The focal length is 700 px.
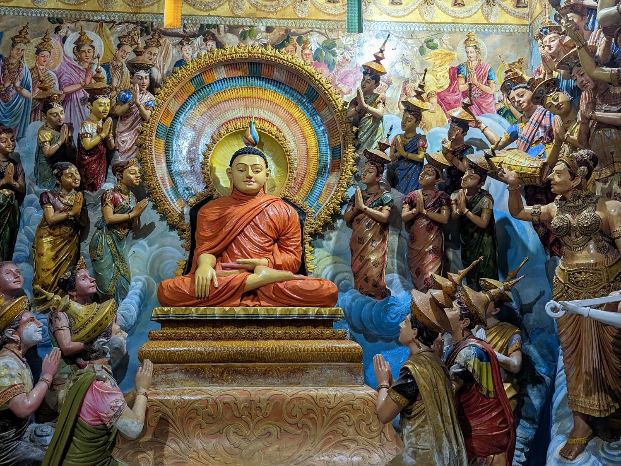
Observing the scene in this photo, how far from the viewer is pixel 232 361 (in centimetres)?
544

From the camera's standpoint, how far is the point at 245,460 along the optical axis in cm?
489

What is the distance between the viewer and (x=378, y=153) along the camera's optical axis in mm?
6992

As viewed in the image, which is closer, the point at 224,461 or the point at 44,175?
the point at 224,461

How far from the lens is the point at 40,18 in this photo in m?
7.54

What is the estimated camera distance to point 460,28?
788 cm

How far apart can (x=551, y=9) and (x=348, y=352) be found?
4.30 m

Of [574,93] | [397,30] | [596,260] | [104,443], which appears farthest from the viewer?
[397,30]

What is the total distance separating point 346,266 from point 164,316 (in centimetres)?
222

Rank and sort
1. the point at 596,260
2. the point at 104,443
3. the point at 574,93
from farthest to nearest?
1. the point at 574,93
2. the point at 596,260
3. the point at 104,443

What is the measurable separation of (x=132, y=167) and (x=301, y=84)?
2.02 metres

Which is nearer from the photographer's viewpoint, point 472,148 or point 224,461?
point 224,461

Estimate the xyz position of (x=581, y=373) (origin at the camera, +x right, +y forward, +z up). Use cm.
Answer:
(203, 531, -105)

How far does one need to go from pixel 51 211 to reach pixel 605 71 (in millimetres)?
5075

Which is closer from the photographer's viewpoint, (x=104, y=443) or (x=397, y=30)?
(x=104, y=443)

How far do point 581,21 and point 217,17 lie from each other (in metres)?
3.78

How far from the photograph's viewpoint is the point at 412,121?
23.5 feet

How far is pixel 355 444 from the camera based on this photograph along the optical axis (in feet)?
16.6

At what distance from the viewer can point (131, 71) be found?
7.43m

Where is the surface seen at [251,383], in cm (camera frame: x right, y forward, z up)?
(-46, 539, -117)

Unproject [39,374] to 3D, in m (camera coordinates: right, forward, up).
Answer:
(-2.63, 6.63, -1.37)

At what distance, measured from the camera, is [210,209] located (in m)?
6.75

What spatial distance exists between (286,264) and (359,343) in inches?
46.5
